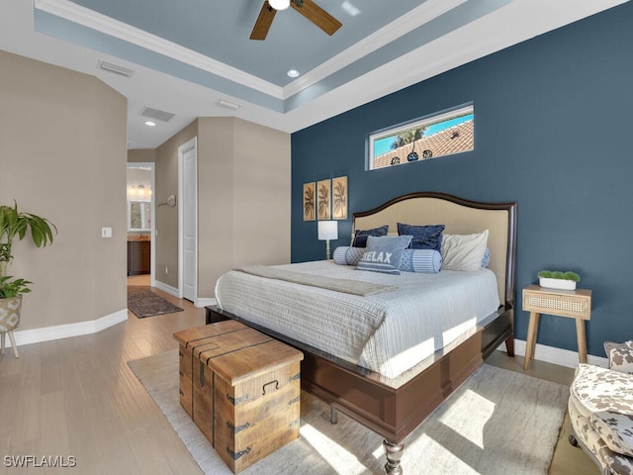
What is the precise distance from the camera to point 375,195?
3.88m

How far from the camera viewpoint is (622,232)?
2.23m

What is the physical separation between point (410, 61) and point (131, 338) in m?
3.95

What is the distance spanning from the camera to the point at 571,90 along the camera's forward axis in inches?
96.5

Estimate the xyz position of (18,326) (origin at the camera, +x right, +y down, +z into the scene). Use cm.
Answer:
(-274, 81, 276)

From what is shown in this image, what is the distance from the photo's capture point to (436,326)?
166 centimetres

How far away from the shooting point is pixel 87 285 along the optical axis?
10.6 feet

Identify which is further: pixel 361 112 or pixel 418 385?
pixel 361 112

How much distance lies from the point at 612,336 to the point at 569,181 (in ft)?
4.05

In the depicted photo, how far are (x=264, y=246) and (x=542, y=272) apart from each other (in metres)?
3.63

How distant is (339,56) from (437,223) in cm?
215

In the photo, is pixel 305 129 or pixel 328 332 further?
pixel 305 129

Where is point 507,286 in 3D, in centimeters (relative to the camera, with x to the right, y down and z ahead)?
(173, 44, 271)

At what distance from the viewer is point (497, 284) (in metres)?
2.72

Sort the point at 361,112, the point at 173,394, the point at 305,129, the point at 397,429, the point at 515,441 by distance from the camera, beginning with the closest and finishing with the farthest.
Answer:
the point at 397,429 → the point at 515,441 → the point at 173,394 → the point at 361,112 → the point at 305,129

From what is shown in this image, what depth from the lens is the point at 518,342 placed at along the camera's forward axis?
2.70 metres

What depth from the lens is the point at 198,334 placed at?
1802mm

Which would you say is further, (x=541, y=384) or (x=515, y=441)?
(x=541, y=384)

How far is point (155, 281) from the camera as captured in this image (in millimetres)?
5914

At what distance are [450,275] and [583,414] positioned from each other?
4.03 feet

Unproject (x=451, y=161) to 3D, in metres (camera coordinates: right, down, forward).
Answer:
(1.43, -0.80, 3.17)

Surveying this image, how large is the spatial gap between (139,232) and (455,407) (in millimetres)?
8323

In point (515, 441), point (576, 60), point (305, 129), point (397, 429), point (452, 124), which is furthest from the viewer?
point (305, 129)
